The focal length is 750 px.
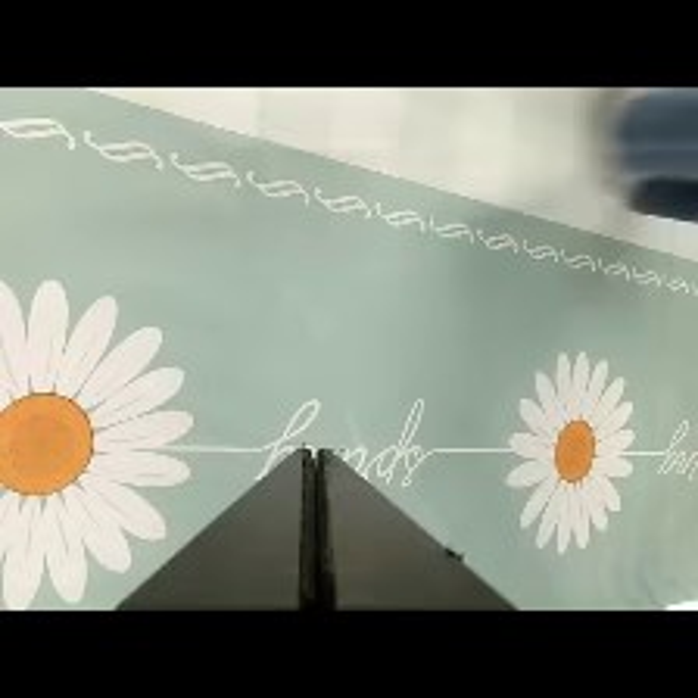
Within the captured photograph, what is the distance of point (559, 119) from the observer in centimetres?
42.8

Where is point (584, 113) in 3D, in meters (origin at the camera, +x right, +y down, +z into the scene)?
(0.152, -0.146, 0.440)

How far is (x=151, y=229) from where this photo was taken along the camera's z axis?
0.965 ft

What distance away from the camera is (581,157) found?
44.1 cm

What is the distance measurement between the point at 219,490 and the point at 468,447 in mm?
149

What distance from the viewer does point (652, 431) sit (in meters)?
0.502

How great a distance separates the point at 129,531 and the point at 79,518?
21 mm

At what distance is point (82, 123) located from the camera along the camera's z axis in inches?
10.91

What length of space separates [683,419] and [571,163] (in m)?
0.207

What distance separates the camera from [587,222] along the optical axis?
17.72 inches

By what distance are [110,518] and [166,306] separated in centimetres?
8.6

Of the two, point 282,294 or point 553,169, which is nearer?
point 282,294

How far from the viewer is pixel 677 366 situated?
515 mm

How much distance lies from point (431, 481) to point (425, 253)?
0.117 meters

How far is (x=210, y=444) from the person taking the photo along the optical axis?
0.314 m

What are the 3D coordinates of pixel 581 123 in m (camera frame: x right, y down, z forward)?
(0.150, -0.140, 0.439)

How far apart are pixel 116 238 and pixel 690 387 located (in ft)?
1.369

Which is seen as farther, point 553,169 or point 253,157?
point 553,169

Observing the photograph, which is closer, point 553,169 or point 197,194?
point 197,194

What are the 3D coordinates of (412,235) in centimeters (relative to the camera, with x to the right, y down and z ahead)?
(4.4, -6.3, 37.2)

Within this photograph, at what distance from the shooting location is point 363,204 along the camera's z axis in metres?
0.353
